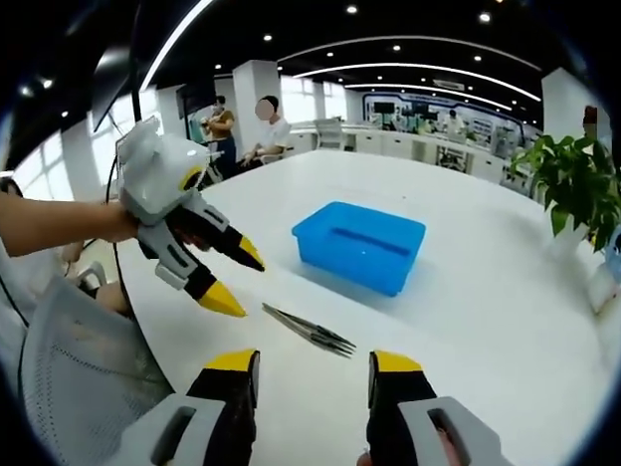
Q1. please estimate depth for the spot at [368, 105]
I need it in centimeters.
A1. Around 520.5 cm.

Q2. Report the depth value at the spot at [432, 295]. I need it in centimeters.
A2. Its depth is about 23.6 cm.

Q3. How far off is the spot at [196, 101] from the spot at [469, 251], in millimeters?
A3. approx 2140 mm

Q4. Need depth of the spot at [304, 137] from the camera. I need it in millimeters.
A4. Maybe 3009 mm.

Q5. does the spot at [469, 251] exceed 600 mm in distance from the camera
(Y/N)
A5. N.

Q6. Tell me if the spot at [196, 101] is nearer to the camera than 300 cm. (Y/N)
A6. Y.

